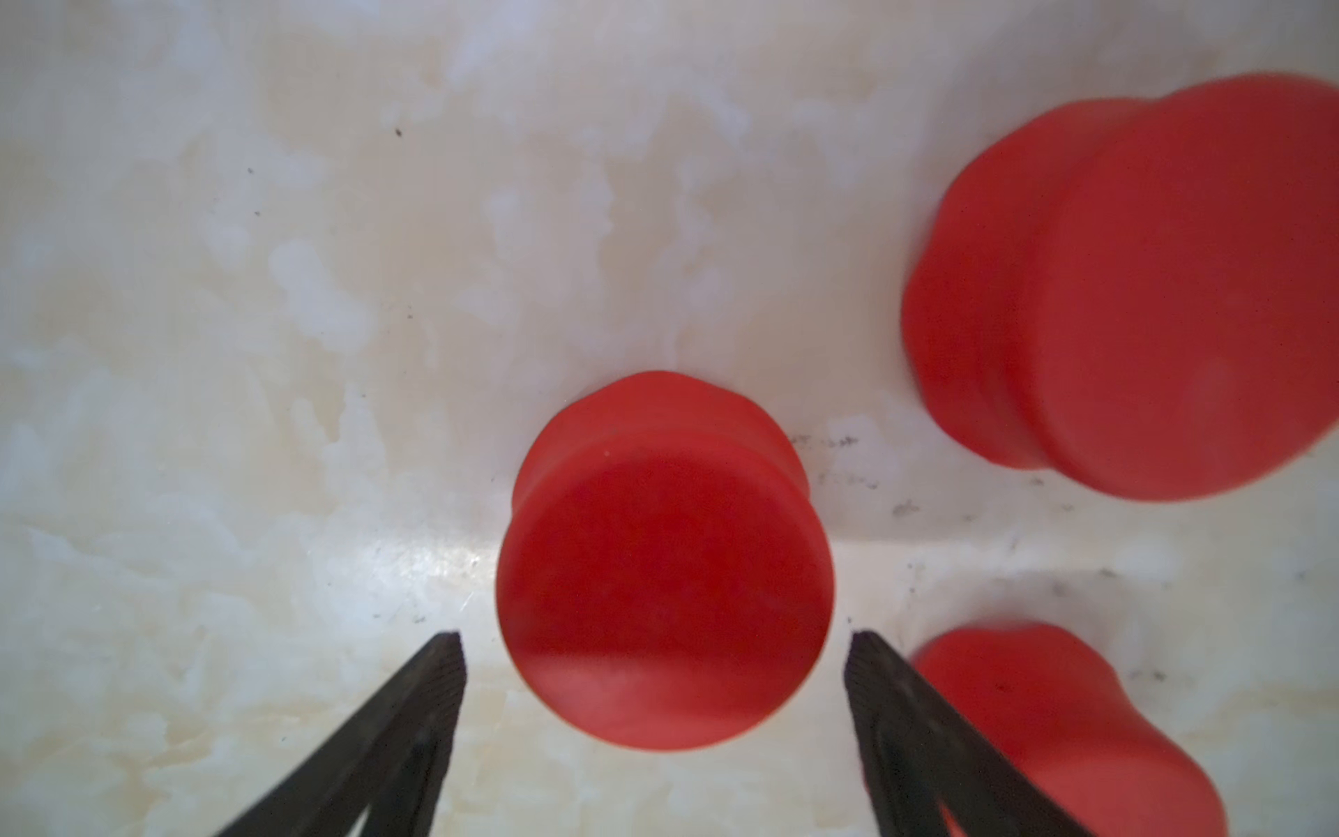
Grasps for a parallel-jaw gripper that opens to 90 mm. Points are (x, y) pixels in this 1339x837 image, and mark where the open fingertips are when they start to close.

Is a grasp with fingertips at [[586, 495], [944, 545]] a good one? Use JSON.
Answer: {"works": false, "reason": "finger_hits_object"}

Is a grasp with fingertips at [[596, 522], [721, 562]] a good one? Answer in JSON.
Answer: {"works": false, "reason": "too_narrow"}

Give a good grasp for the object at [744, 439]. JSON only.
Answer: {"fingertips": [[477, 548], [847, 515]]}

